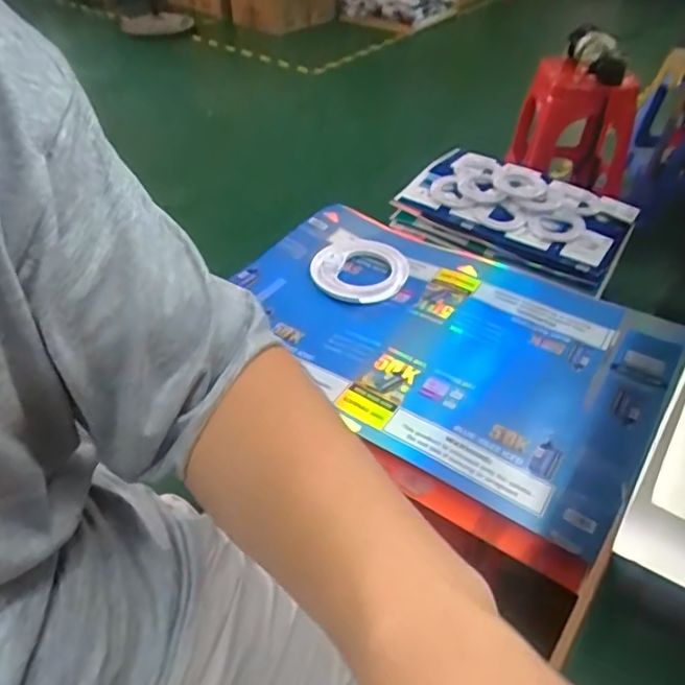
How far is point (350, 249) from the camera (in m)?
0.819
